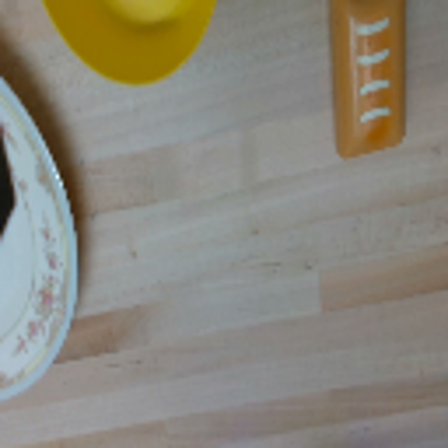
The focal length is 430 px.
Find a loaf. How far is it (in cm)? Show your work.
Position in the image: (369, 75)
Endpoints: (334, 78), (404, 78)
Apparent size = 404 - 334 = 70 px
Actual size ≈ 4.7 cm
Depth = focal length * actual size / apparent size = 430 * 4.7 / 70 = 28.9 cm
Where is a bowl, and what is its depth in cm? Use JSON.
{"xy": [131, 36], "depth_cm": 31.2}
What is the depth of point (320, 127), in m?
0.34
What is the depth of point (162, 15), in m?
0.31
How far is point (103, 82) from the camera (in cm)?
33.0
